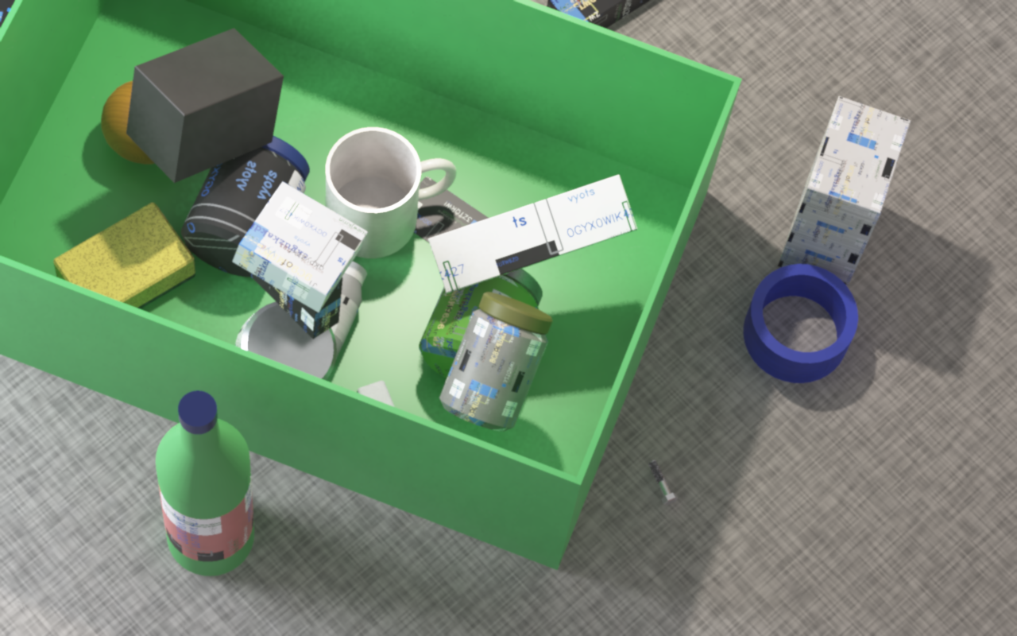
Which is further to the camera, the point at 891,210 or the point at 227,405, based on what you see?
the point at 891,210

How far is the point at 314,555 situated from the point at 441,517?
0.116 meters

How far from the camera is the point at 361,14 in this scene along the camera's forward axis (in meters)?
2.450

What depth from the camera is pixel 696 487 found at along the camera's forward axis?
2.395 m

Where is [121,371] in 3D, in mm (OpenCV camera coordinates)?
(-334, 46, 2322)

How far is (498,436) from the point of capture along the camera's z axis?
2.399m

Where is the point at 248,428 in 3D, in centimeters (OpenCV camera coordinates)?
(-22.5, 9.5, 232.9)

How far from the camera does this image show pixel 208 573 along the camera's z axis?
2.326 meters

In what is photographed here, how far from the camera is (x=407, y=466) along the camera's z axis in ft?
7.431

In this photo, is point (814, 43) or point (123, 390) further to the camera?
point (814, 43)

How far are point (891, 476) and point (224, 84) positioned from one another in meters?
0.687

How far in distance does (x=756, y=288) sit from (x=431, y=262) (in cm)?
29.8

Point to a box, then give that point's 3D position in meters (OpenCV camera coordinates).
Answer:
(532, 234), at (0.021, -0.072, 2.325)

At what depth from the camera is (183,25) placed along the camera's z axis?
254.2cm

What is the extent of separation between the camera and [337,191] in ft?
8.130

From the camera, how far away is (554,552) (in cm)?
231.8

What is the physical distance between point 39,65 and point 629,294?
0.572 meters
